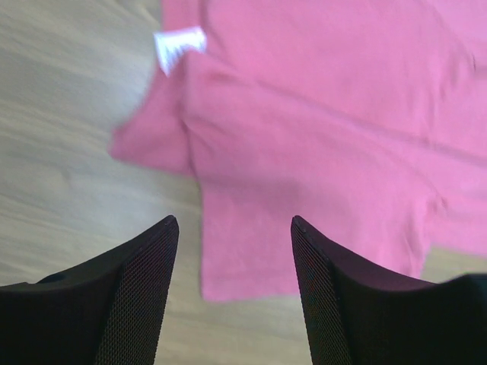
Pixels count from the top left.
### Left or right in the image: which way should the pink cloth near (335, 113) be moved to line up with the gripper?
A: right
B: left
B

### If the white label were slid to the pink cloth near (335, 113), which way would it move in the image, down or up?
A: down
B: up
A

### From the viewpoint of the camera, is the pink cloth near (335, 113) to the right or left of the white label?
A: right
B: left
A

